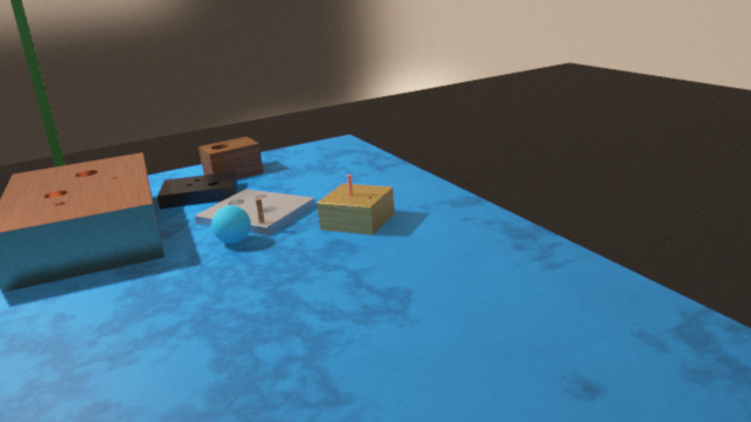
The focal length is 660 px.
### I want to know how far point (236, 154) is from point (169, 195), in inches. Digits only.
4.6

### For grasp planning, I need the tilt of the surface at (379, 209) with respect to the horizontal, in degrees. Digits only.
89

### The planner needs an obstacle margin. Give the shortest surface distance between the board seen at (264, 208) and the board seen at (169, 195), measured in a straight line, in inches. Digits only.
0.3

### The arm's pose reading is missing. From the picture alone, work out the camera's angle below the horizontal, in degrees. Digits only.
22

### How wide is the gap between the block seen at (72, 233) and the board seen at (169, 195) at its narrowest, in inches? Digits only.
0.2

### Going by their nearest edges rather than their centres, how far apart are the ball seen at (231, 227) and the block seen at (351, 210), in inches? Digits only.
2.8

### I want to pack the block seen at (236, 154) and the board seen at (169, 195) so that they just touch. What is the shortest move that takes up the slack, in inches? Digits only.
0.2

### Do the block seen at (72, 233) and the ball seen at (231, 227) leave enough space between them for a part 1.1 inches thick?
Yes

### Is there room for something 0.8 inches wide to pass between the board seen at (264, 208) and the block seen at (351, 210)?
Yes

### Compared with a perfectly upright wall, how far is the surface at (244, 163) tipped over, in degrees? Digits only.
0

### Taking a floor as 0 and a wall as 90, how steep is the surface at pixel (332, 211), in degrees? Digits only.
90

